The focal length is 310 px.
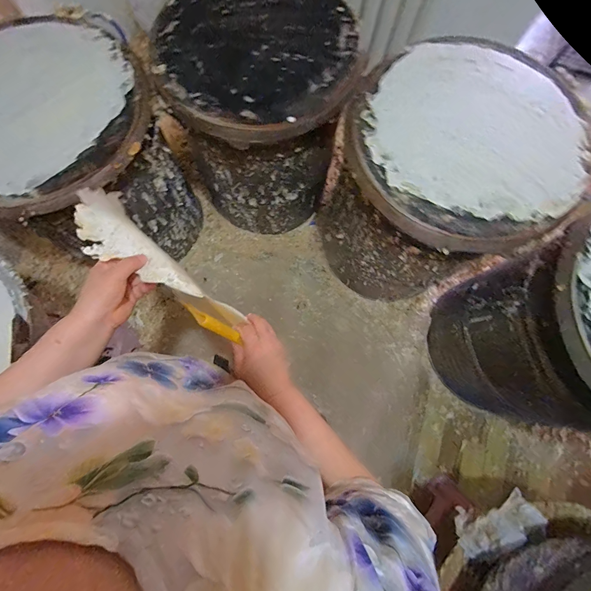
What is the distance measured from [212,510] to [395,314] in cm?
130.3

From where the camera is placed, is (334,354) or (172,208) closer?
(172,208)

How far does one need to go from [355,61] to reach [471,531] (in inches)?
47.27

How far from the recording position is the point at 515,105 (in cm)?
74.9

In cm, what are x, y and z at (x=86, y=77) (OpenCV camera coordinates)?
(-55.5, -58.1, 79.2)

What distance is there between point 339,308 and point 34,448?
1.296 m

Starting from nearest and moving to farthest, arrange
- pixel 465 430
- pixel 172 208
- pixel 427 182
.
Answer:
pixel 427 182 → pixel 172 208 → pixel 465 430

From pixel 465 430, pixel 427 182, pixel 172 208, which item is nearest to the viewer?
pixel 427 182

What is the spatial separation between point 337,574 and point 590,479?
153.3 centimetres

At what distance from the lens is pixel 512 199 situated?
0.702m

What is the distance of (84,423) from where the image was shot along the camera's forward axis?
239 millimetres

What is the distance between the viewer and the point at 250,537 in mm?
187

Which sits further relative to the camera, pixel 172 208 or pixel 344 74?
pixel 172 208

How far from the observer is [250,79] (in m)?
0.761

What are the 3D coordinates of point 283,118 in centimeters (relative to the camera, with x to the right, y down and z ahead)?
(-3.2, -44.5, 76.3)

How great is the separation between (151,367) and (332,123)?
76.3cm

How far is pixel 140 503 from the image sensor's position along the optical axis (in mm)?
192

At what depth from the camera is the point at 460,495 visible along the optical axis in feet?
3.864

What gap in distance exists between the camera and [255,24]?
2.516ft

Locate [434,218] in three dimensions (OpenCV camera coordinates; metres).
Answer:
(0.311, -0.176, 0.705)

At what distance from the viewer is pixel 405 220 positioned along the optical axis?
2.409 feet

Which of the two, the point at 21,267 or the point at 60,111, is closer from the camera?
the point at 60,111

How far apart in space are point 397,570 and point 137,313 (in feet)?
4.352
